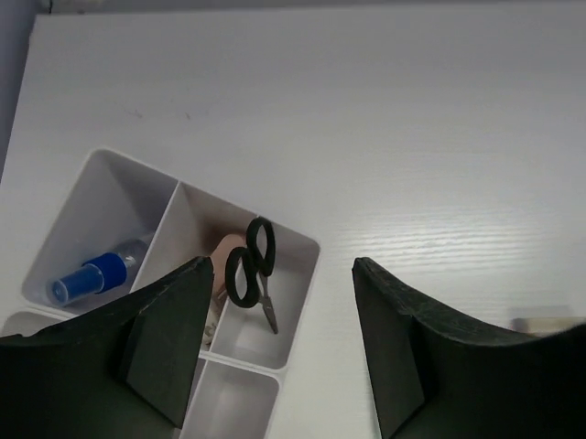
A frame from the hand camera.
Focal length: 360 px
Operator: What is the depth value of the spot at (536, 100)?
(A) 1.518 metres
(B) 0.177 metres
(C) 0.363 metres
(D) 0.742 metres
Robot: C
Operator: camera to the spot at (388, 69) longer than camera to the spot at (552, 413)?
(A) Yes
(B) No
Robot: A
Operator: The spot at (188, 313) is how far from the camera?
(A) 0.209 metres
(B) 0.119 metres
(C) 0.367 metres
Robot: B
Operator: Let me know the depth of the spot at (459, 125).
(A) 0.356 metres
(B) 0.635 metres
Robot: A
